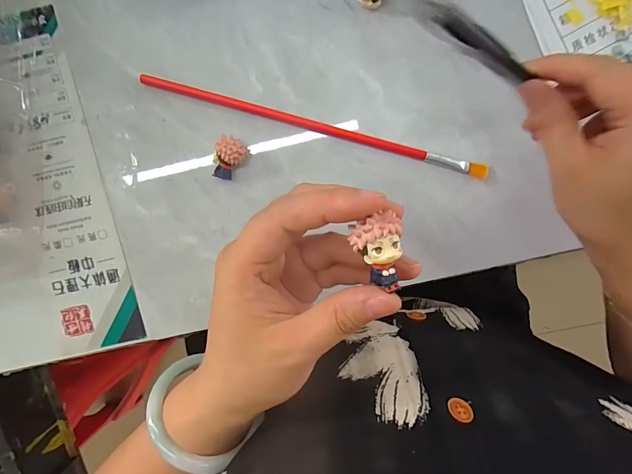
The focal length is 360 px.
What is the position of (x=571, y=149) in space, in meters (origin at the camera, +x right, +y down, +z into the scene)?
(0.128, -0.044, 0.180)

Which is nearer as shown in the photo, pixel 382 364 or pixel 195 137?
pixel 382 364

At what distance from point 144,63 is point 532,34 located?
270 millimetres

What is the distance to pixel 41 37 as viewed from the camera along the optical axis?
256mm

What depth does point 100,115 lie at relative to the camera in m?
0.26

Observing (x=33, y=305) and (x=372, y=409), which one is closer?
(x=372, y=409)

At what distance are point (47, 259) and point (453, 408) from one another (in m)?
0.30

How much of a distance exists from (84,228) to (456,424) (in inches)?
10.93

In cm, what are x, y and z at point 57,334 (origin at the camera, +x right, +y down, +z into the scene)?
(-20.0, 7.6, 27.8)

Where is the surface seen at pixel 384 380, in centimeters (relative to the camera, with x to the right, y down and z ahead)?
(3.7, 7.8, 19.4)

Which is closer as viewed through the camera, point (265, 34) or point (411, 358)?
point (411, 358)

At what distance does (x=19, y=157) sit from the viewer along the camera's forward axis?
264mm

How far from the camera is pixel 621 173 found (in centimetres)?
16.7

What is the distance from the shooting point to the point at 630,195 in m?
0.17

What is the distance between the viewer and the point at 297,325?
146 mm

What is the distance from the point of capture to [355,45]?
0.25 meters

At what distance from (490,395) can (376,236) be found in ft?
0.38

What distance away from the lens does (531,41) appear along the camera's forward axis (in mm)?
247

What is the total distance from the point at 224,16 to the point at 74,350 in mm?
272

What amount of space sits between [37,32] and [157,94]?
98 millimetres

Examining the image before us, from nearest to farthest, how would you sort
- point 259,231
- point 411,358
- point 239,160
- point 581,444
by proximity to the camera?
1. point 259,231
2. point 581,444
3. point 411,358
4. point 239,160

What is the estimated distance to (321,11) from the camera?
0.25m

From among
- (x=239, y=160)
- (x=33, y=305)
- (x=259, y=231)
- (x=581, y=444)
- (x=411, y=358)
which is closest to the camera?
(x=259, y=231)
